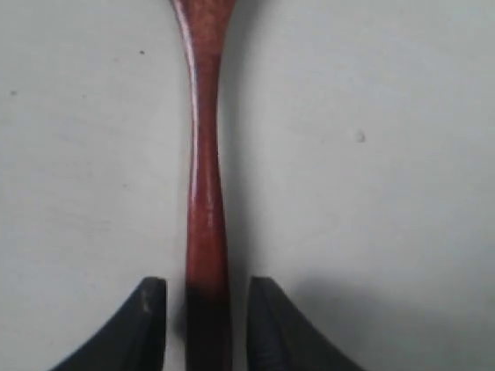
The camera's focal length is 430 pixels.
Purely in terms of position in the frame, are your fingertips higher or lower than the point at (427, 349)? Higher
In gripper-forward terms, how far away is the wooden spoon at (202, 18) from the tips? 2.9 centimetres
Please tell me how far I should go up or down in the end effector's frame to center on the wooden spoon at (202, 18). Up: 7.5 centimetres
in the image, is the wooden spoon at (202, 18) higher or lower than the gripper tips Higher
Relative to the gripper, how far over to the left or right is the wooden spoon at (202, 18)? Left: 0.2 centimetres
